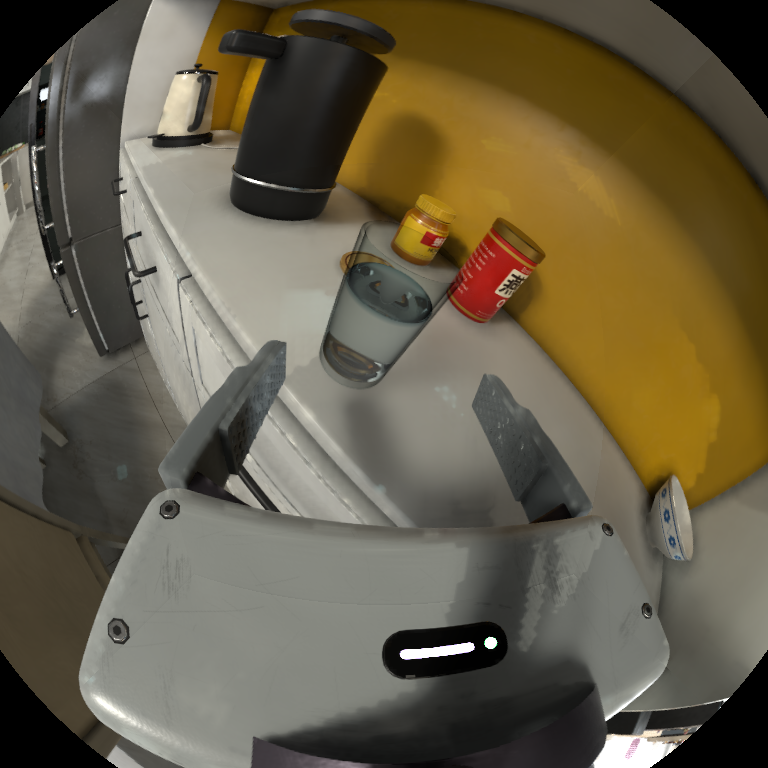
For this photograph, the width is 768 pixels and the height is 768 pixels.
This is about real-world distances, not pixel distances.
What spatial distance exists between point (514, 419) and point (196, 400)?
0.504 m

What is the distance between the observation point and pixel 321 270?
288 millimetres

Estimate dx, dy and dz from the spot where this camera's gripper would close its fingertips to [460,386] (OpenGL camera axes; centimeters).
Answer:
(7.5, -0.7, -12.7)

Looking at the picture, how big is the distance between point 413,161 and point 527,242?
0.290 metres

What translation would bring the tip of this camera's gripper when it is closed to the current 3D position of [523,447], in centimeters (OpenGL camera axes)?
(5.5, -2.9, 4.5)

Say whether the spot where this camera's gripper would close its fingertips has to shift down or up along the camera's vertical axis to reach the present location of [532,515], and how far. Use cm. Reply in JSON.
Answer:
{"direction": "down", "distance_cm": 5.4}

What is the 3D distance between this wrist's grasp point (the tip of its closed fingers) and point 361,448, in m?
0.069

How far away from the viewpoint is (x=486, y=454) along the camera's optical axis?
23.7 cm

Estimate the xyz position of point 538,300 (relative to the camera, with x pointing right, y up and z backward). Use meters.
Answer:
(0.249, 0.134, -0.393)

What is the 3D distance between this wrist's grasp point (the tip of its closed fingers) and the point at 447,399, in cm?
12.5

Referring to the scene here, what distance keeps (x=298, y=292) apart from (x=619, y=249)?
43.5 centimetres

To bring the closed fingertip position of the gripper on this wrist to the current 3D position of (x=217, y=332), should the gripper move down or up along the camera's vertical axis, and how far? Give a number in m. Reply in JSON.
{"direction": "up", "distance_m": 0.041}

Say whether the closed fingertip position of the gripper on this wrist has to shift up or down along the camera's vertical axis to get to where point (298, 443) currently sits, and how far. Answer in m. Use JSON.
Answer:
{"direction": "down", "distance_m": 0.048}

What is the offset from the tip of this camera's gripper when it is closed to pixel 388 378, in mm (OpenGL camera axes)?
(3, 1, -93)

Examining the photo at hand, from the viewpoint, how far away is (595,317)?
1.123 ft

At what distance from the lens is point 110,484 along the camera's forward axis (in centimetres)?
70.5

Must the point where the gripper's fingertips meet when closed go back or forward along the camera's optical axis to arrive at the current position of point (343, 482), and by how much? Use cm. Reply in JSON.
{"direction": "forward", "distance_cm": 4.8}

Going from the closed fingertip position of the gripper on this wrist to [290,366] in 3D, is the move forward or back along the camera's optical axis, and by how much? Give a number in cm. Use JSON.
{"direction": "forward", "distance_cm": 5.8}

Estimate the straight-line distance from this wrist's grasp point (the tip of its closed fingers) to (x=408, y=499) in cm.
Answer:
9.3

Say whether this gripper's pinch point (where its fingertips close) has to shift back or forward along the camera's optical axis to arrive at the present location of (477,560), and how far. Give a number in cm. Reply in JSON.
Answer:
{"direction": "back", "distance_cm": 10.5}
